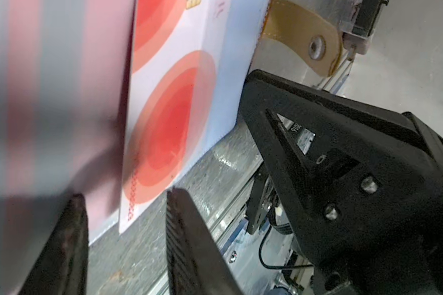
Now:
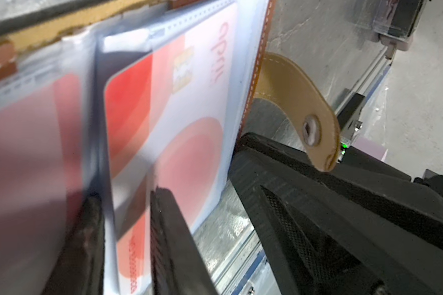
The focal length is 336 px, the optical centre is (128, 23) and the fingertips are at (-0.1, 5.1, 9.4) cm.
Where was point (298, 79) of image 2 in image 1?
[304, 13]
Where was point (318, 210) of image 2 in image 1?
[317, 121]
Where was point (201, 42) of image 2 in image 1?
out of view
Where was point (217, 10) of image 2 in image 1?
out of view
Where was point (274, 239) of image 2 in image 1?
[277, 156]
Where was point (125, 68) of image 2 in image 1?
out of view
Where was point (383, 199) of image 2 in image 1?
[367, 115]
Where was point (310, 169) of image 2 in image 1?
[309, 94]
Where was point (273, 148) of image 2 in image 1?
[279, 80]
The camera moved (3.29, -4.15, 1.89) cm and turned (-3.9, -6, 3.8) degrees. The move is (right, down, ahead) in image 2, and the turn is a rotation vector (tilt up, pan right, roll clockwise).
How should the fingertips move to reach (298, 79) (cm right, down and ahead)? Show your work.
In image 1: (304, 13)
Lens distortion: small
Corrected for the turn = (304, 13) rotated by (3.9, 6, -3.8) degrees = (351, -25)
Parallax in y = -25 - 79 = -104 px
Pixels from centre = -25 - 23 = -48 px
Depth = (focal length * move down - pixels from centre * move ahead) / parallax = (336 * (-4.15) - (-48) * 1.89) / (-104) = (-1394.4 - (-90.72)) / (-104) = -1303.68 / (-104) = 12.5 cm
Right of the camera = (x - centre x) * depth / focal length = (298 - 128) * 12.5 / 336 = 6.3 cm
Down from the camera = (y - centre y) * depth / focal length = (79 - 23) * 12.5 / 336 = 2.1 cm
From the fingertips = (right, down, depth) - fingertips = (6.3, 2.1, 12.5) - (-0.1, 5.1, 9.4) = (6.4, -3.0, 3.1) cm
Would the fingertips close on that exact spot? no
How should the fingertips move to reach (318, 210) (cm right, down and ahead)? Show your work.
In image 1: (317, 121)
Lens distortion: small
Corrected for the turn = (317, 121) rotated by (3.9, 6, -3.8) degrees = (368, 88)
Parallax in y = 88 - 210 = -122 px
Pixels from centre = 88 - 23 = 65 px
Depth = (focal length * move down - pixels from centre * move ahead) / parallax = (336 * (-4.15) - 65 * 1.89) / (-122) = (-1394.4 - 122.85) / (-122) = -1517.25 / (-122) = 12.4 cm
Right of the camera ~ 7.0 cm
Down from the camera ~ 6.5 cm
From the fingertips = (right, down, depth) - fingertips = (7.0, 6.5, 12.4) - (-0.1, 5.1, 9.4) = (7.1, 1.4, 3.0) cm
Would the fingertips close on that exact spot? no
